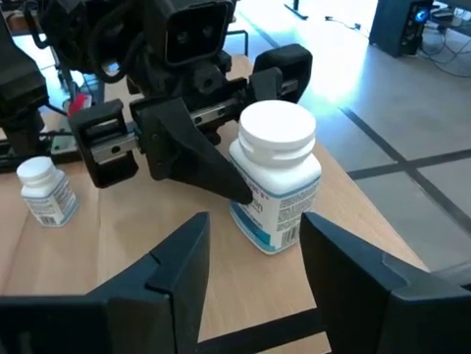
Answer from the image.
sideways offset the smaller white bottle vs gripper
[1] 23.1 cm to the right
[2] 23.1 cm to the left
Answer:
2
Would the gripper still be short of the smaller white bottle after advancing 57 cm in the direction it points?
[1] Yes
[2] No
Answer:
2
